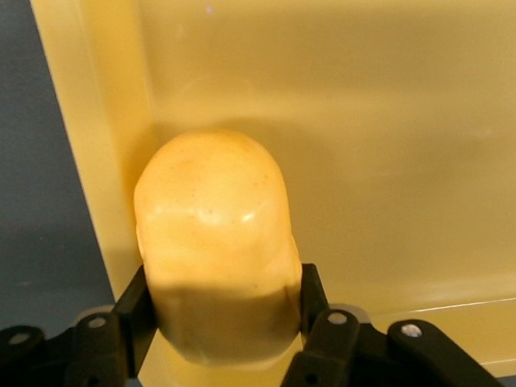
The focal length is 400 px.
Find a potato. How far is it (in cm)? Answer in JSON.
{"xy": [220, 254], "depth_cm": 12.3}
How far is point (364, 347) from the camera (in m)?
0.108
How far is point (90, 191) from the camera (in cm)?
14.3
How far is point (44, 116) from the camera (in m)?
0.156
